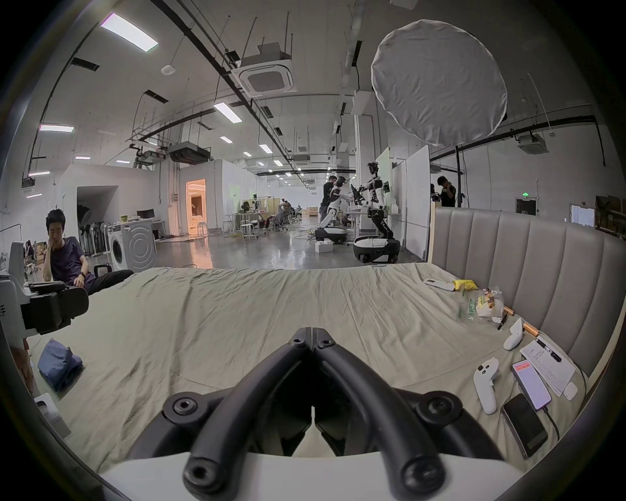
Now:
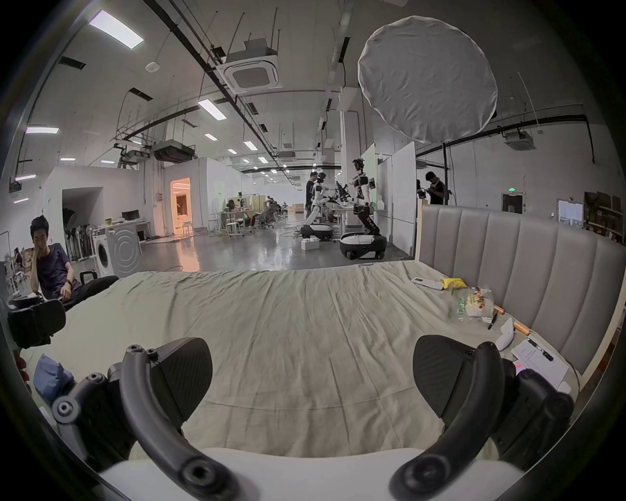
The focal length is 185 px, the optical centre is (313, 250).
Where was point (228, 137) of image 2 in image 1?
[243, 139]
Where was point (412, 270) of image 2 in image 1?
[425, 272]
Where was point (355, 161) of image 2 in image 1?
[369, 165]
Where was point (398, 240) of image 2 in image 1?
[412, 244]
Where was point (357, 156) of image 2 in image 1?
[371, 160]
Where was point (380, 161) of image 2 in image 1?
[394, 165]
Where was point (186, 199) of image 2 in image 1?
[201, 200]
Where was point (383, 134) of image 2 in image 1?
[397, 138]
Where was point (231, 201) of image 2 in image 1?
[246, 203]
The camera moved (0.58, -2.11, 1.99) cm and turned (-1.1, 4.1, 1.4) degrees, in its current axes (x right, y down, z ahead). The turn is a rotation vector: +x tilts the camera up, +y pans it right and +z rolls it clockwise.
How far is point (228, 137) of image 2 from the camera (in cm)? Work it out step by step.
Match in image 1: (243, 139)
Lens distortion: too large to triangulate
Depth by eye ≈ 610.5 cm
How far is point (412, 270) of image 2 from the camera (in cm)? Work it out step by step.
Match in image 1: (425, 272)
Lens distortion: too large to triangulate
Depth by eye ≈ 88.8 cm
